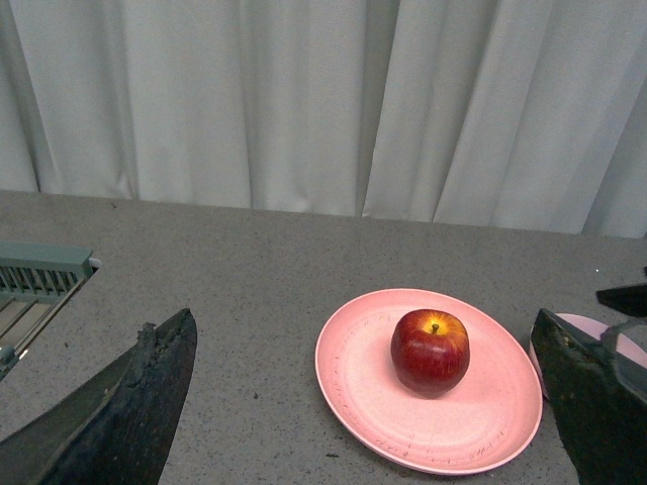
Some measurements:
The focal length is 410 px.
How much space is there between your fingertips and the apple? Use a full sentence. -> The apple is located 29.7 centimetres from the end effector's fingertips.
does the tool need to go right to center on the plate at x=466, y=431 -> yes
Wrist camera view: which way, up or down, to aim the gripper at the plate at x=466, y=431? Use a full sentence. -> In the wrist camera image, pointing straight at the plate at x=466, y=431 requires the gripper to move down.
